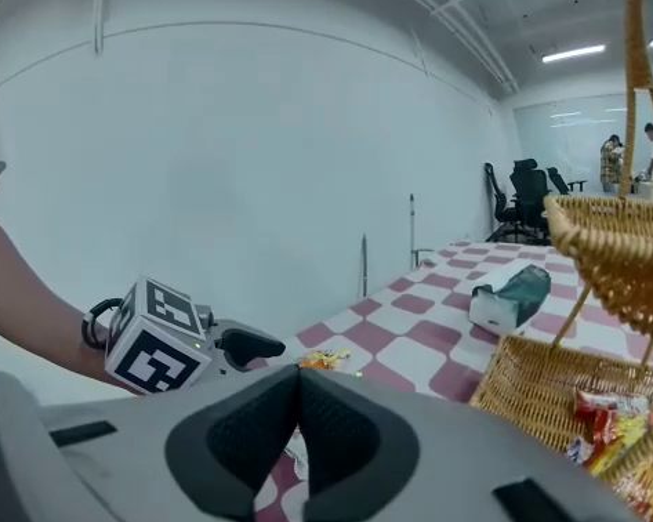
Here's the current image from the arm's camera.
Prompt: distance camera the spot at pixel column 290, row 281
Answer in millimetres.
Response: 1046 millimeters

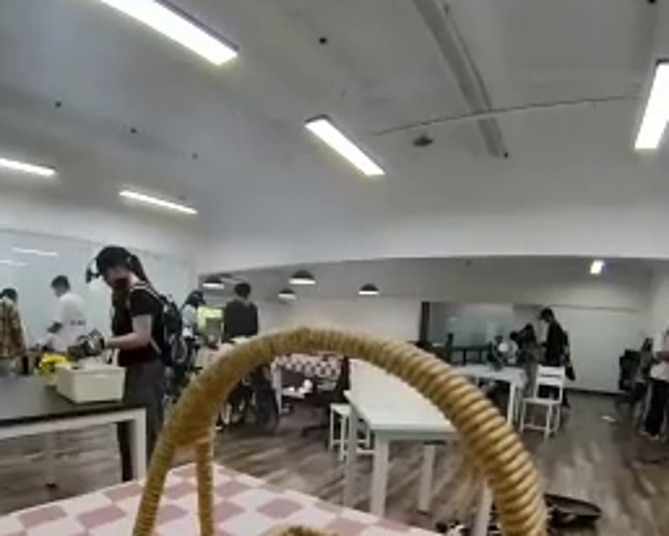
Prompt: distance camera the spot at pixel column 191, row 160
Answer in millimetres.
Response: 5455 millimeters

